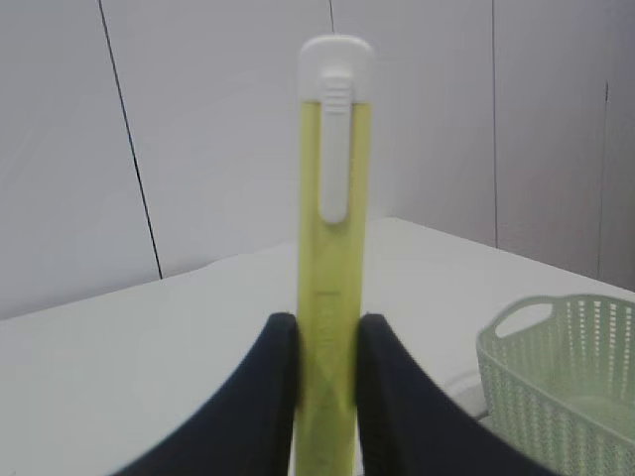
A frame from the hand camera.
For the log: distance between point (438,417) and point (444,158)? In cm, please. -> 108.8 centimeters
the depth at point (93,353)? In cm, please. -> 62.4 centimeters
By how much does the camera's distance to point (444,158) exceed its distance to point (482,462)? In cm, please. -> 105.2 centimeters
Say the depth of point (170,348). In cm, please. -> 61.2 centimeters
So how far away from us is point (548,230) in this picture? In cm, please. -> 133.4 centimeters
Who's closer to the camera, point (548,282) or point (438,417)? -> point (438,417)
In three-dimensional space, how far apart are point (93,353) and point (170,348)? In cm, please. -> 10.1 centimeters
Give me the direct distance from point (548,282) to point (548,230). In cm, please. -> 73.2 centimeters
